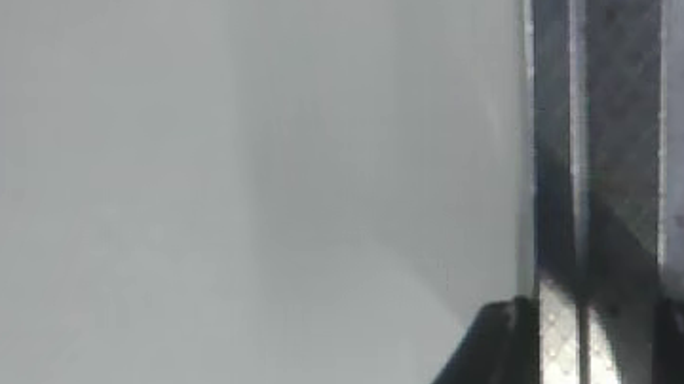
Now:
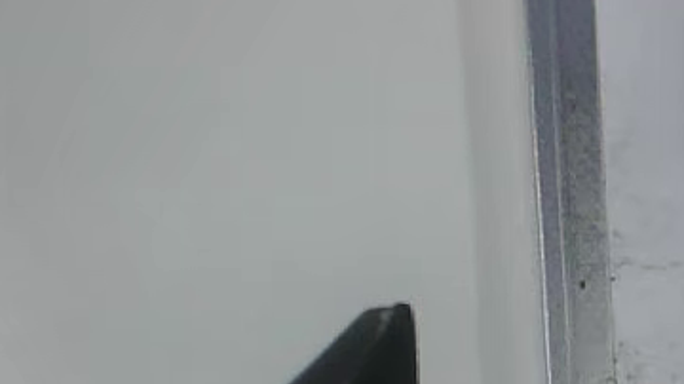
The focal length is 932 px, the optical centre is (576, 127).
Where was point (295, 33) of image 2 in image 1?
out of view
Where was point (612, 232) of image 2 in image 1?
[670, 201]
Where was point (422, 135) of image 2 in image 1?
[283, 4]
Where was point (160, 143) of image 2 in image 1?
out of view
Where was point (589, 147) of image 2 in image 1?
[634, 36]
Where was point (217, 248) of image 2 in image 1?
out of view
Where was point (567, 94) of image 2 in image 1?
out of view
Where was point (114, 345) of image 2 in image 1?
out of view
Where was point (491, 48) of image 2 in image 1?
out of view
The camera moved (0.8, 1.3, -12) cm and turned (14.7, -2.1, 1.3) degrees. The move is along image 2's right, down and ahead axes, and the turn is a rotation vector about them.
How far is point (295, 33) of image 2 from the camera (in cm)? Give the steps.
Match in image 1: out of view, so can't triangulate
Depth ≈ 22.9 cm
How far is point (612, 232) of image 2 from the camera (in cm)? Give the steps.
Match in image 1: (670, 201)
Lens distortion: small
Corrected for the turn = (670, 201) rotated by (-14.7, 2.1, -1.3) degrees = (716, 450)
Disparity in y = 450 − 232 = 218 px
Pixels from centre = 450 − 127 = 323 px
Depth = (focal length × move down − pixels from centre × move ahead) ÷ disparity = (932 × 1.3 − 323 × (-12)) ÷ 218 = (1211.6 − (-3876)) ÷ 218 = 5087.6 ÷ 218 = 23.3 cm
